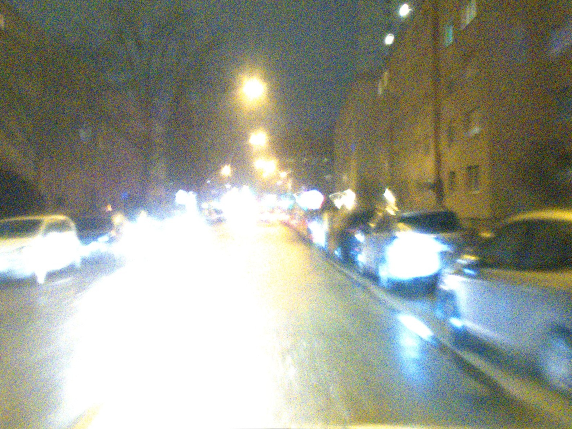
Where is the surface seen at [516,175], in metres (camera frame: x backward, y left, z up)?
(-27.23, -10.78, 1.73)

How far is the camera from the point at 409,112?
46.3 meters

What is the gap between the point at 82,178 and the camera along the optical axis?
191ft

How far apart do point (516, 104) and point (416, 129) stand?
1689 centimetres

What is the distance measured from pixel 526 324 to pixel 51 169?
162 ft

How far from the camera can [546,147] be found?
26886 mm

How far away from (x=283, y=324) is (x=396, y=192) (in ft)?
111

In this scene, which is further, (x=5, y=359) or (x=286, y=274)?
(x=286, y=274)

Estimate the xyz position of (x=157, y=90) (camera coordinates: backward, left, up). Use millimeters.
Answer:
(-50487, 11337, 10378)

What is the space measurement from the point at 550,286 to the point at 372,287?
6.28m

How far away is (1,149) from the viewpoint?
4002 centimetres

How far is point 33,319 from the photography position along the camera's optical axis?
25.6 feet

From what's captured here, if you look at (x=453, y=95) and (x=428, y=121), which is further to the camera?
(x=428, y=121)

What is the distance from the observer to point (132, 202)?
2213 inches

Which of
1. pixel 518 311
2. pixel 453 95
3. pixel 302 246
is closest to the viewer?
pixel 518 311

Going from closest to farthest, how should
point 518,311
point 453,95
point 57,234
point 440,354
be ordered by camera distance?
point 518,311 < point 440,354 < point 57,234 < point 453,95

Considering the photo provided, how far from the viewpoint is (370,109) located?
64.6m

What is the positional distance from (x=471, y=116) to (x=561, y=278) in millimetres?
27607

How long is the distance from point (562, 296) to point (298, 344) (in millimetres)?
3207

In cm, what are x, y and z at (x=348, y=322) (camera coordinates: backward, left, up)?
(-806, -87, -143)

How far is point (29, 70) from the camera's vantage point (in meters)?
25.6

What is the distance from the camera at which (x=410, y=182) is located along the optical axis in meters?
41.7
